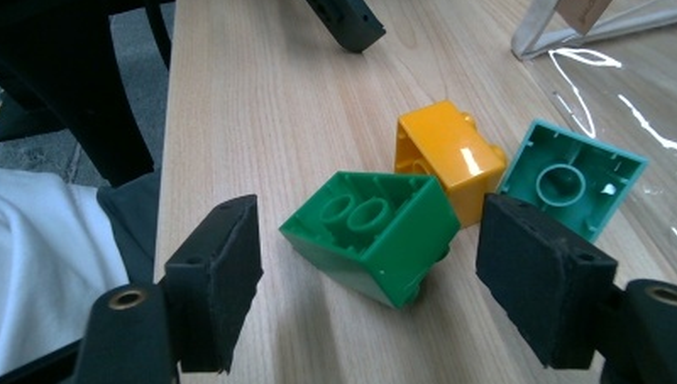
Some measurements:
[request] Please determine whether point (x=533, y=22) is closer to the camera than the teal brick located at (x=572, y=181).
[reply] Nope.
[request] So how far away from us is the yellow brick located at (x=449, y=156) in this picture? No need to be exact. Don't use digits.
[reply] Eleven centimetres.
[request] What's the distance from my viewpoint to the green brick located at (x=373, y=235)? No need to be exact. Don't use digits.
[reply] Ten centimetres.
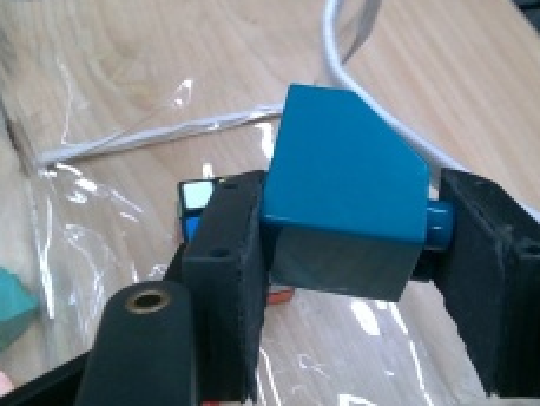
[request] Please determine whether point (x=45, y=397) is closer to the camera than the blue sloped brick located at (x=343, y=194).
[reply] Yep.
[request] So how far away from us is point (x=347, y=152) in this picture? No need to be exact. Don't use digits.
[reply] Ten centimetres.
[request] What's the distance from my viewpoint to point (x=215, y=116)? No need to be exact. Don't use digits.
[reply] Thirty-five centimetres.
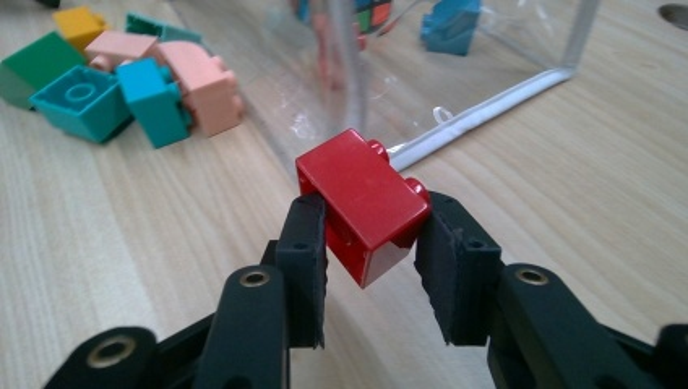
[request] Please determine whether the red brick located at (x=362, y=203) is closer to the camera than point (x=169, y=49).
[reply] Yep.
[request] So how far away from us is point (x=594, y=115) in this picture? No need to be exact. Don't use digits.
[reply] Twenty-one centimetres.
[request] What's the distance from my viewpoint to point (x=640, y=331)? No need to be exact. Don't use digits.
[reply] Fourteen centimetres.
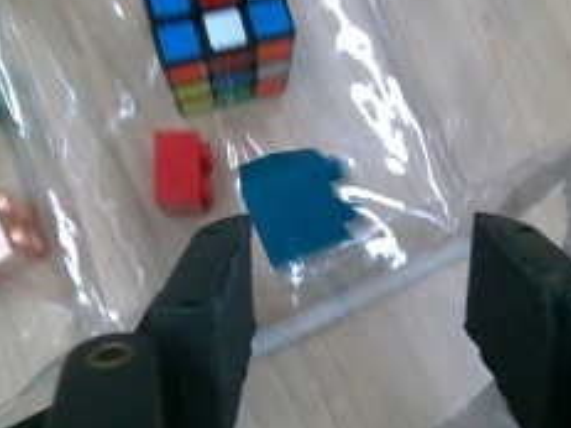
[request] Please determine whether point (x=389, y=223) is closer to the camera than the small red brick located at (x=181, y=171).
[reply] Nope.
[request] So how far away from us is the blue brick located at (x=295, y=206) in this picture? No need to be exact. Don't use digits.
[reply] Twenty-six centimetres.
[request] What's the distance from my viewpoint to point (x=441, y=233)? No need to be exact. Don't use digits.
[reply] Twenty-seven centimetres.
